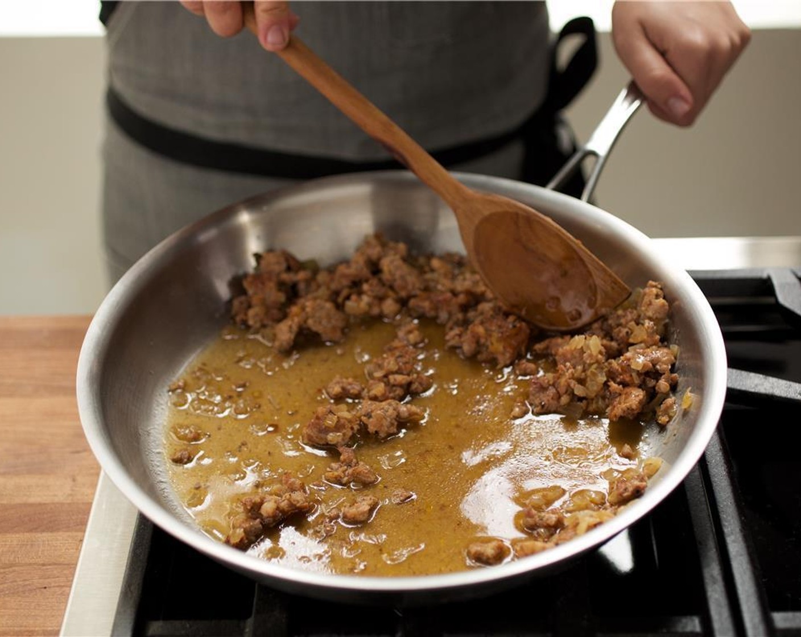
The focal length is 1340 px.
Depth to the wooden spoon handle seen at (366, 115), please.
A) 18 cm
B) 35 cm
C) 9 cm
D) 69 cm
D

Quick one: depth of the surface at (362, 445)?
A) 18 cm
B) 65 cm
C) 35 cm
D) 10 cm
B

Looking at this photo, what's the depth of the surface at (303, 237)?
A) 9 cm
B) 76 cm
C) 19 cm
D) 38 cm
B

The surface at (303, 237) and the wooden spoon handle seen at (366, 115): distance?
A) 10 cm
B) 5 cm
A

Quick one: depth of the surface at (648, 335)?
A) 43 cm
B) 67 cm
B

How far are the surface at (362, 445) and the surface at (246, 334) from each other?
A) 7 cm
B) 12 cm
B

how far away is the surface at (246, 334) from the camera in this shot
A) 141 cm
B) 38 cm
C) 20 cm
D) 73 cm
D

